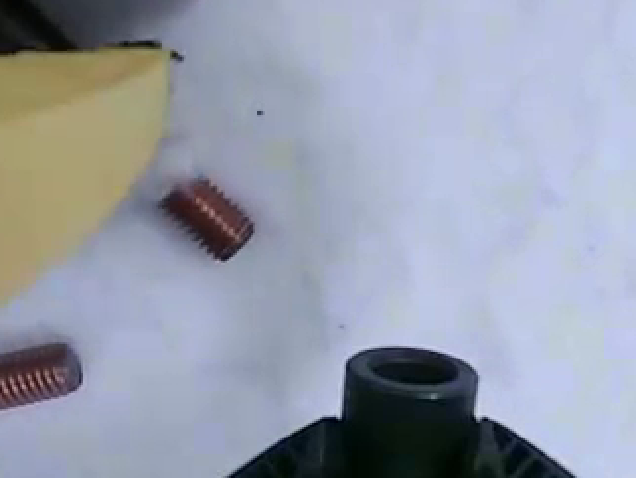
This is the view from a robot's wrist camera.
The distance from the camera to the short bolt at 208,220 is 15.2 centimeters.
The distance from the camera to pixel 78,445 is 16.7 centimeters.
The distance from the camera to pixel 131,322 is 16.2 centimeters.
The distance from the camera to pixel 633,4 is 14.5 centimeters.
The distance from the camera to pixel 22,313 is 16.3 centimeters.
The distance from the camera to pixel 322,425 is 12.9 centimeters.
